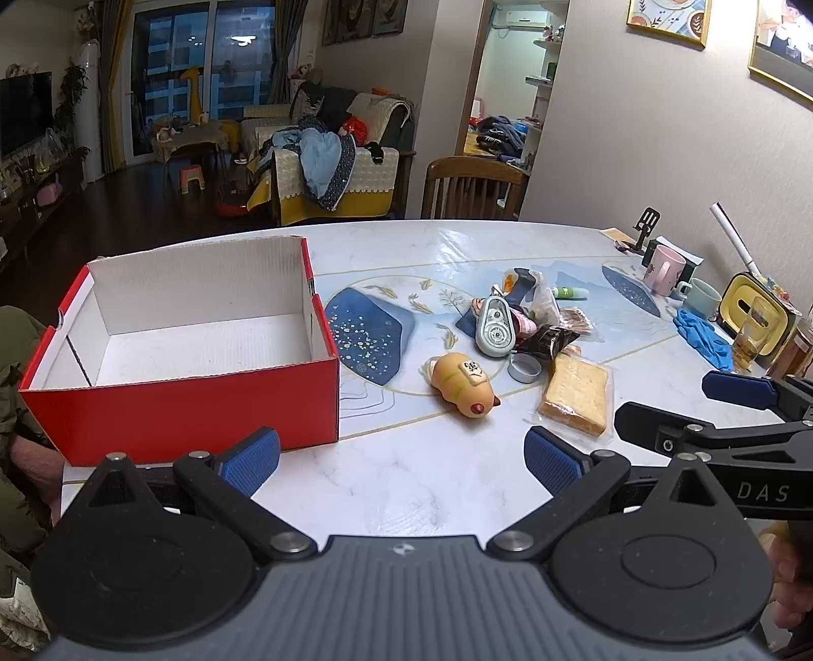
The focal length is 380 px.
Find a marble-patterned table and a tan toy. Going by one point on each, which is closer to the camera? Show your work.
Marble-patterned table: pixel (407, 483), depth ≈ 31.9 cm
Tan toy: pixel (463, 385), depth ≈ 36.8 cm
Comparison: 31.9 < 36.8
Closer to the camera: marble-patterned table
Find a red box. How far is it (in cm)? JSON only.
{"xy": [183, 412], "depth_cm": 25.2}
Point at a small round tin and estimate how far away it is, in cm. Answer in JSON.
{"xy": [525, 367], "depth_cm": 45.5}
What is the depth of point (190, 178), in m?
2.749
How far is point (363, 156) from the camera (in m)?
1.891
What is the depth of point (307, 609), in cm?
4.4
